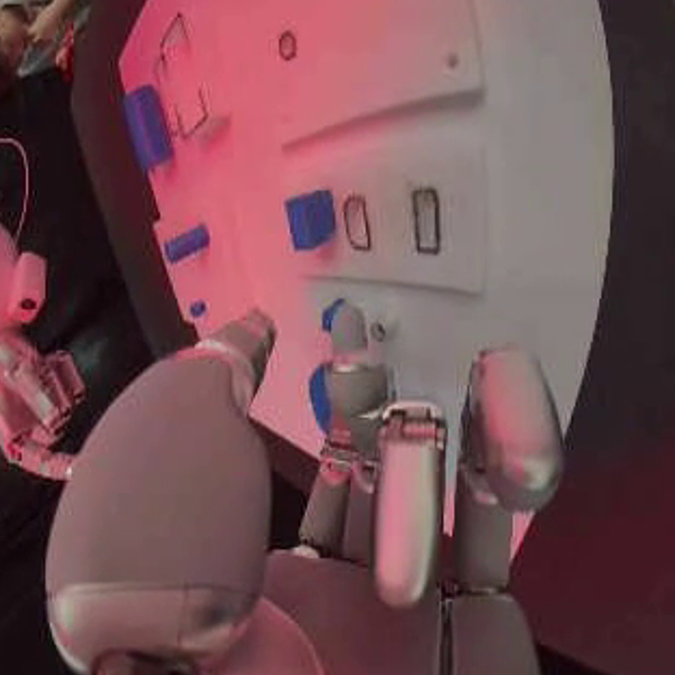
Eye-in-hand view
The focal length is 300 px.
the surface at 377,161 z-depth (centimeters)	13
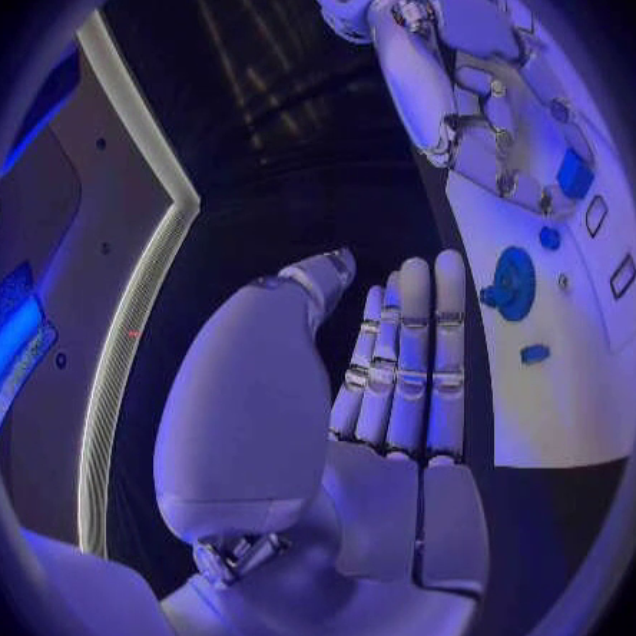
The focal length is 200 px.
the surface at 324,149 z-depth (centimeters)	104
